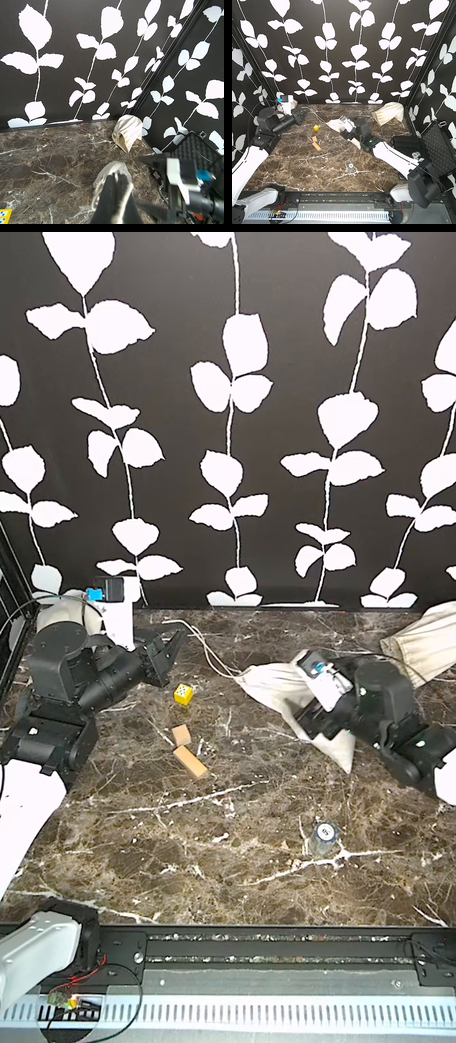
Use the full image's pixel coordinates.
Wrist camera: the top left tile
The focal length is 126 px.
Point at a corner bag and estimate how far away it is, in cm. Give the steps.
Position in the image: (127, 131)
Edges: (117, 122), (136, 139)
Span in pixels = √((136 − 117)² + (139 − 122)²) = 25 px
Physical span ≈ 14.8 cm
Depth = focal length × physical span ÷ span in pixels = 126 × 14.8 ÷ 25 = 74.6 cm
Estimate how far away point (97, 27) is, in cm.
45.5
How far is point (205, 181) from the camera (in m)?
0.207
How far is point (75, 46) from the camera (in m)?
0.454
